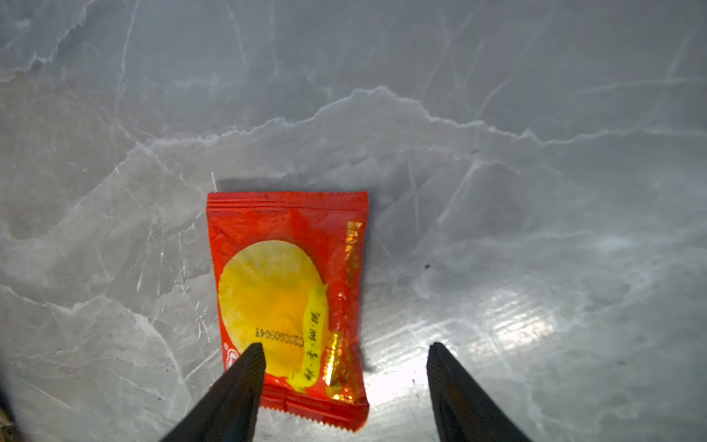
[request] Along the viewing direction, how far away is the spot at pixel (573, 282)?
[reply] about 0.102 meters
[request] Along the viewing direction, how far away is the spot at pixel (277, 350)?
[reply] about 0.120 meters
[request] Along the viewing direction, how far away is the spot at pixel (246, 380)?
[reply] about 0.080 meters
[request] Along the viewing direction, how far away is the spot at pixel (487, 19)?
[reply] about 0.098 meters
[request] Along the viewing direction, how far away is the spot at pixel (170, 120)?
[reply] about 0.139 meters
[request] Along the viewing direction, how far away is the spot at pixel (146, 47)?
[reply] about 0.137 meters
